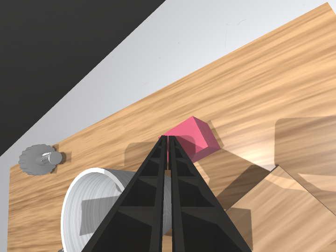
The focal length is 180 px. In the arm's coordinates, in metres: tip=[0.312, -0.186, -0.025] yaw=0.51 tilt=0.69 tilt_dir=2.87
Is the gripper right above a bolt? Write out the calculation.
Bolt: at (38, 159)
Spot straight below the gripper: (171, 143)
Offset right in the picture: about -0.227 m
Offset up in the picture: about -0.016 m
Picture right, in the arm's axes = (cos(yaw), sin(yaw)) = (cos(0.51), sin(0.51)) = (0.873, 0.488)
Picture up, in the arm's axes = (-sin(yaw), cos(yaw)) = (-0.488, 0.873)
Move = offset right * picture right + offset up * picture up = -0.227 * (0.873, 0.488) + (-0.016) * (-0.488, 0.873) = (-0.190, -0.125) m
Goal = tip + move = (0.312, -0.186) + (-0.190, -0.125) = (0.122, -0.311) m
Length of the move = sqrt((-0.190)^2 + (-0.125)^2) = 0.227 m
Lined up (within 0.02 m)? 0.227 >= 0.02, so no
